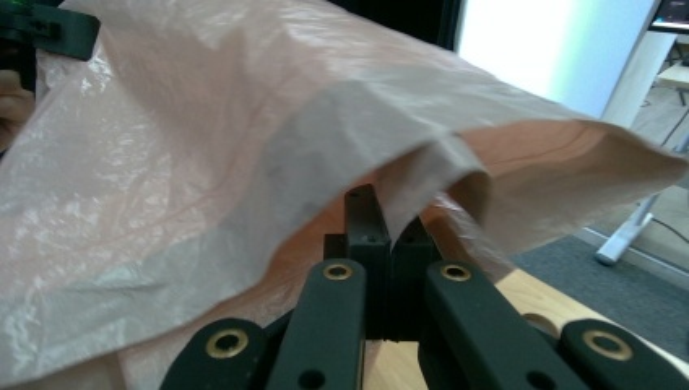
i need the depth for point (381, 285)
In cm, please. about 7.8 cm
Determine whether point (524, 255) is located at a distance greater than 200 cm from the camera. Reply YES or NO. NO
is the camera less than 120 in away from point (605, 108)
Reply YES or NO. YES
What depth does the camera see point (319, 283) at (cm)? about 6.6 cm
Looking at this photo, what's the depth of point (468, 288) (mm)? about 65 mm
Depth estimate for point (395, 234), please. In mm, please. about 83 mm
